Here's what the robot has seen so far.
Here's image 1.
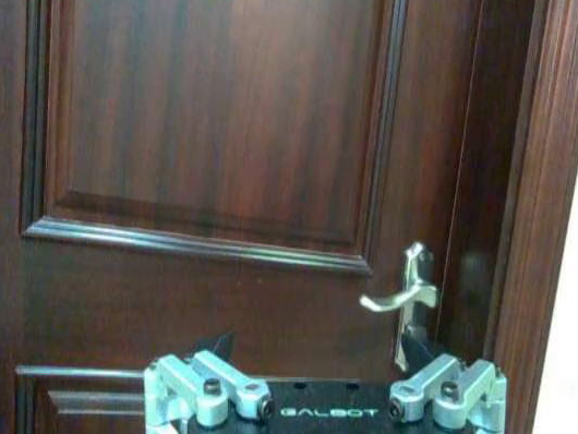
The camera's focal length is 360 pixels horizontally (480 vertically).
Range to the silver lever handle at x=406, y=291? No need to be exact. The estimated depth of the silver lever handle at x=406, y=291 from the camera is 480 mm.
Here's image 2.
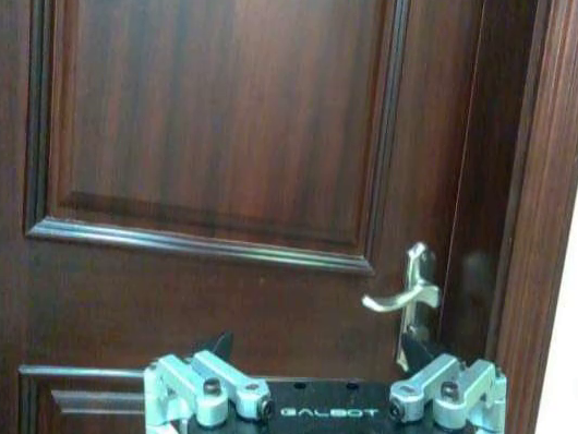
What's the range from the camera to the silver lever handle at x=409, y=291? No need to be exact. The silver lever handle at x=409, y=291 has a depth from the camera of 477 mm.
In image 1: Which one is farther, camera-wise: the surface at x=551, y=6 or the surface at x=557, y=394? Ranking the surface at x=551, y=6 and the surface at x=557, y=394 by depth, the farther comes out as the surface at x=557, y=394.
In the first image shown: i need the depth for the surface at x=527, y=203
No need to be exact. Judging by eye, the surface at x=527, y=203 is 417 mm from the camera.
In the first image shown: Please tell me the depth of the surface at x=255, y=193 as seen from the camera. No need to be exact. Along the camera's viewing axis, the surface at x=255, y=193 is 473 mm out.
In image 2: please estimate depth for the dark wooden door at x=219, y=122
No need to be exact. The dark wooden door at x=219, y=122 appears at a camera distance of 458 mm.
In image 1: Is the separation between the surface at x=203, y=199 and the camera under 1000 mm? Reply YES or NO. YES
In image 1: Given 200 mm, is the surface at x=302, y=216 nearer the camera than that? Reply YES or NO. NO
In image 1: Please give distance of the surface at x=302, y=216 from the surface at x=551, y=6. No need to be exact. The surface at x=302, y=216 and the surface at x=551, y=6 are 352 mm apart.
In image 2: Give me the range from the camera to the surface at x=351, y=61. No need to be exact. Relative to the camera, the surface at x=351, y=61 sits at a depth of 478 mm.
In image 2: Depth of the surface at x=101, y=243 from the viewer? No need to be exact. The surface at x=101, y=243 lies at roughly 446 mm from the camera.
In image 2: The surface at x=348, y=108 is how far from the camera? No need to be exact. Looking through the camera, the surface at x=348, y=108 is about 483 mm away.
